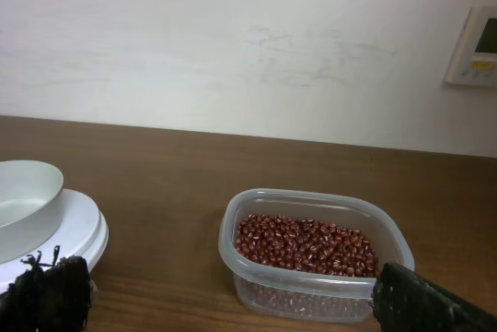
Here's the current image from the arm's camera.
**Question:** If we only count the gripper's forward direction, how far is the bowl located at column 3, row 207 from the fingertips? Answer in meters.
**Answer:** approximately 0.194 m

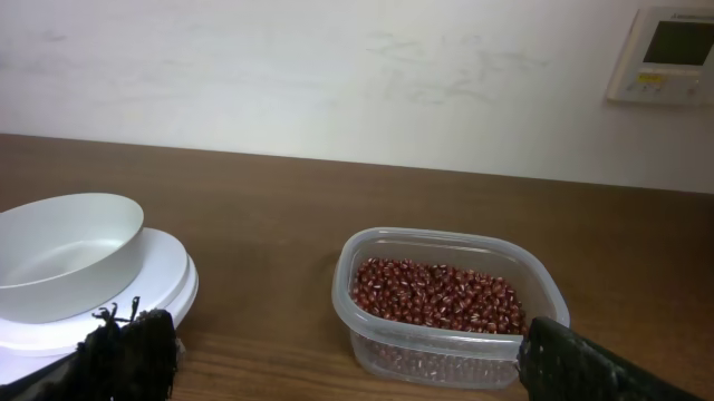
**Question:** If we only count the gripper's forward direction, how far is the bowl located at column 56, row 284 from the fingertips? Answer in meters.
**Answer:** approximately 0.112 m

